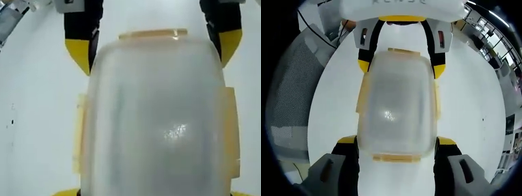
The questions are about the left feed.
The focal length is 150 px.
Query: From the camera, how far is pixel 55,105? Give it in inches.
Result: around 9.0 in
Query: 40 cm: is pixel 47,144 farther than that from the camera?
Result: nope
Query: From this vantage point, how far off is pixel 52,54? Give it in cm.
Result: around 29.3 cm
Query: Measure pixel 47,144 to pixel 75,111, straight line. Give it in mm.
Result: around 79 mm
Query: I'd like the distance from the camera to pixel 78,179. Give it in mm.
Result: around 170 mm
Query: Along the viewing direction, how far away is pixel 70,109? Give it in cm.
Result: around 21.4 cm
